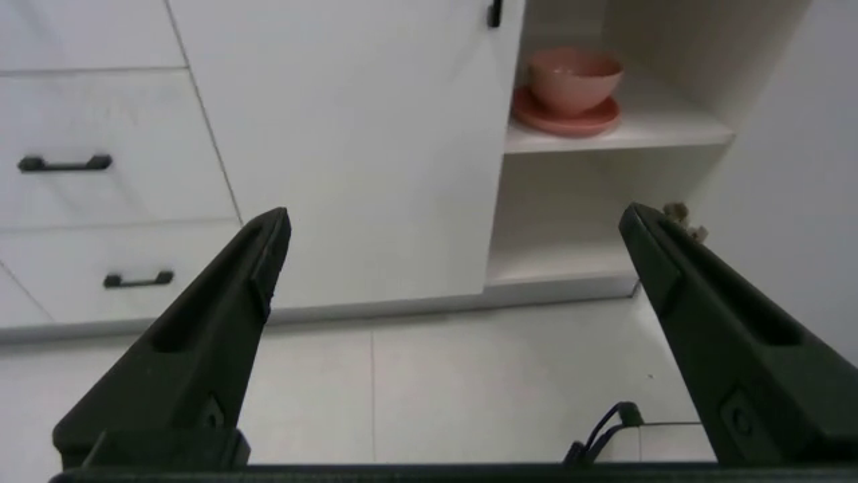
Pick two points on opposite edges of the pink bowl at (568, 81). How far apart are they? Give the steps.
Actual span: about 12.6 cm
Edges: (531, 81), (618, 81)
Span in pixels = 618 - 531 = 87 px
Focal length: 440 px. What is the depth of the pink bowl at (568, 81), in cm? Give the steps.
Distance = focal length * actual span / span in pixels = 440 * 12.6 / 87 = 63.7 cm
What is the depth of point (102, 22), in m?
0.46
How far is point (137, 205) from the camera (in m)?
0.61
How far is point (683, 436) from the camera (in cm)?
74.0
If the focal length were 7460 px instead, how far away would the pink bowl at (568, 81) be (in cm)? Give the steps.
Distance = focal length * actual span / span in pixels = 7460 * 12.6 / 87 = 1080.4 cm
